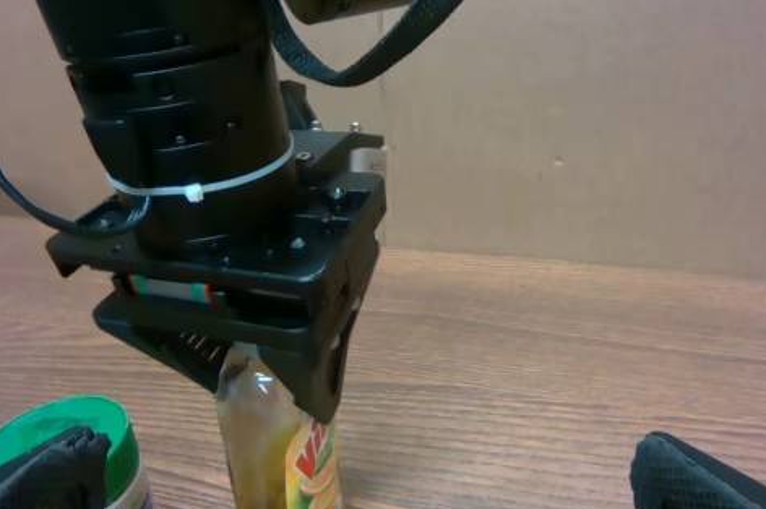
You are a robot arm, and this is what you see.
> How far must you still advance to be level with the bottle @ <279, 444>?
~3.7 in
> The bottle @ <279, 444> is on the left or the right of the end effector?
left
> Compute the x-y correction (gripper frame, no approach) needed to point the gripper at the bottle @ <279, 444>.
1.7 in left, 3.5 in down
